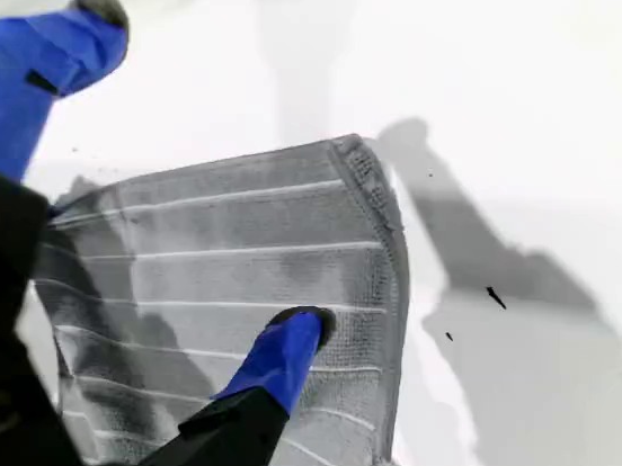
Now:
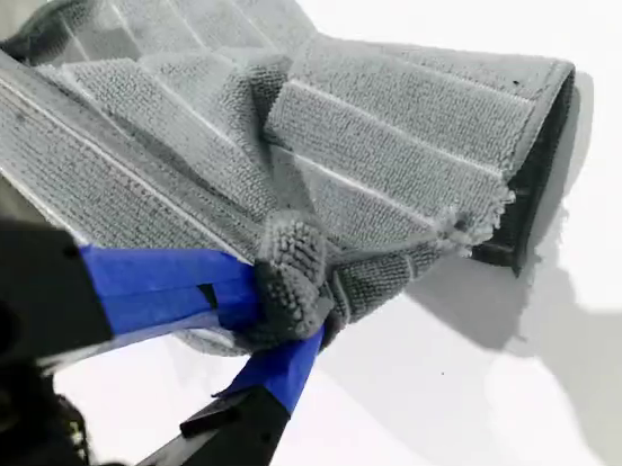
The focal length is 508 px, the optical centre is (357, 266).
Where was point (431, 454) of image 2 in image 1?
out of view
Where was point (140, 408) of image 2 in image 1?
out of view
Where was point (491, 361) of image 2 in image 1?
out of view
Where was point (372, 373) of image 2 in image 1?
out of view
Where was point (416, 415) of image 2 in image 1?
out of view
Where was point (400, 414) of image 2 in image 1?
out of view
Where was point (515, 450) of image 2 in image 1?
out of view
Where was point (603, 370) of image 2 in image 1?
out of view
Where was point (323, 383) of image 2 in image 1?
out of view
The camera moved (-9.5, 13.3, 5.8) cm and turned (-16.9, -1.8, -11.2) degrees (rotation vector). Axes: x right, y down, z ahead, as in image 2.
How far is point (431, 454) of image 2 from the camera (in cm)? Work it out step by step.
Same point in image 1: out of view, so can't triangulate
Depth by eye: about 27.5 cm
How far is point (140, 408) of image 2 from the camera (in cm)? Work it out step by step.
Same point in image 1: out of view, so can't triangulate
Depth by eye: about 48.2 cm
